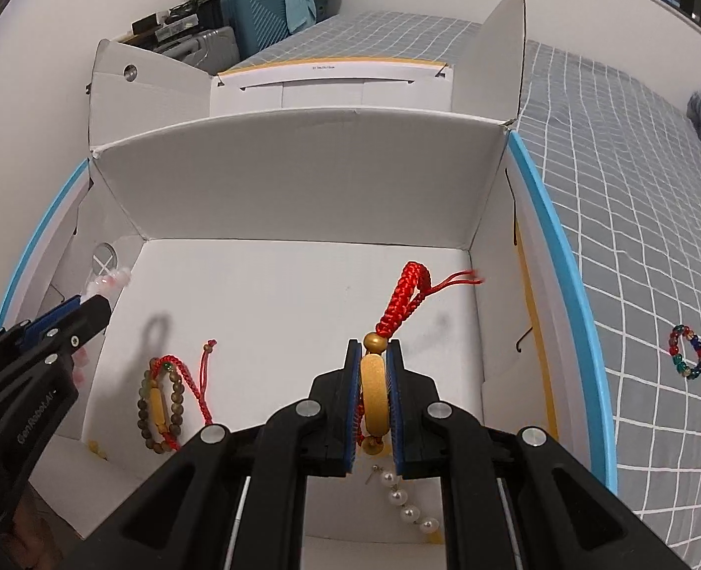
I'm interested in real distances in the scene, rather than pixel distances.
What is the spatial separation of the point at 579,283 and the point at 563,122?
53.4cm

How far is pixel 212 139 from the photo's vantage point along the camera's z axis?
17.4 centimetres

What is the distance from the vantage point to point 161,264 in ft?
0.831

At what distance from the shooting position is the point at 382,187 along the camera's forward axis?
197mm

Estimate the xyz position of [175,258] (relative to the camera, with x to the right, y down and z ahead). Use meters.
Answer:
(-0.167, -0.024, 0.255)

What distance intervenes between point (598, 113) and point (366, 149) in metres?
0.706

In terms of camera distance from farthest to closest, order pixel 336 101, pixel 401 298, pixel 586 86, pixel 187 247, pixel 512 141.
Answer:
pixel 586 86, pixel 336 101, pixel 187 247, pixel 512 141, pixel 401 298

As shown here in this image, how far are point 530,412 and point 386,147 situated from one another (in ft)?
0.539

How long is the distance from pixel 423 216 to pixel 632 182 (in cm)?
42.1

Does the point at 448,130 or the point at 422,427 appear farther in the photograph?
the point at 448,130

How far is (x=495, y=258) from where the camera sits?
0.172m

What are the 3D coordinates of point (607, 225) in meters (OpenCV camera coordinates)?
(0.292, -0.066, 0.252)

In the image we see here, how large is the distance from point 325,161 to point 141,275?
0.212 meters

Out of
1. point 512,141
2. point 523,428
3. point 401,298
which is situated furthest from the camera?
point 512,141

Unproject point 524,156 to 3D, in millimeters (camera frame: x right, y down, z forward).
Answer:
(88, -66, 128)

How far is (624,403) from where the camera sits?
148 millimetres

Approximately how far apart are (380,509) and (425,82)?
1.435 feet

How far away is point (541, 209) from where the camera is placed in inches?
4.39

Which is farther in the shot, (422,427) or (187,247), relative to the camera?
(187,247)

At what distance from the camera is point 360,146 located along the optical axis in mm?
172

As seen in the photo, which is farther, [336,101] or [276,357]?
[336,101]

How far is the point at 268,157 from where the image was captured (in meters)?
0.185

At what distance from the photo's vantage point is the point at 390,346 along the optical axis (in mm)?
106
